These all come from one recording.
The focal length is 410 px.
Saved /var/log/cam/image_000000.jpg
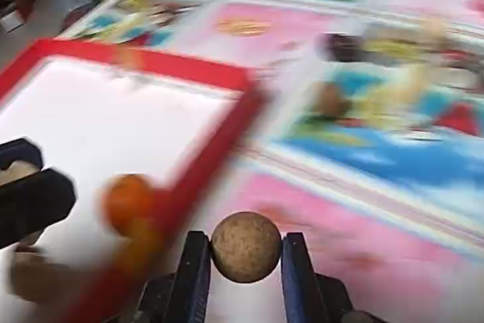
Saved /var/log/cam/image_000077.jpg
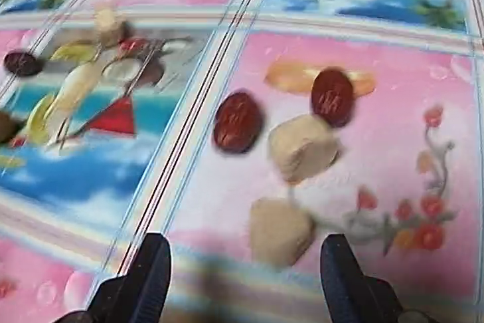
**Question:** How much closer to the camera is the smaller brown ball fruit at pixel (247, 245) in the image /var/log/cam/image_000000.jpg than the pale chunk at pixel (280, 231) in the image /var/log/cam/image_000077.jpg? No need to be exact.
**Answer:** 3 cm.

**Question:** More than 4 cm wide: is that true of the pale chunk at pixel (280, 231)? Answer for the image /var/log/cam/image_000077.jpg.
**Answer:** No.

